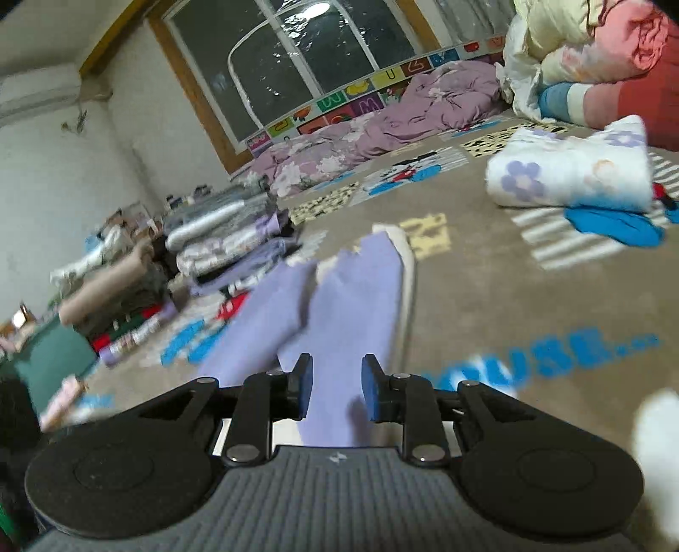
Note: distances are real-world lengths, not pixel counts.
distance between point [522, 416] and point [573, 179]: 11.8 inches
distance between point [416, 490] and point [402, 95]: 70.0 inches
distance between point [269, 346] and point [496, 132]: 35.5 inches
shallower of point [573, 179] and point [383, 95]: point [573, 179]
distance from camera to point [402, 95]: 56.7 inches
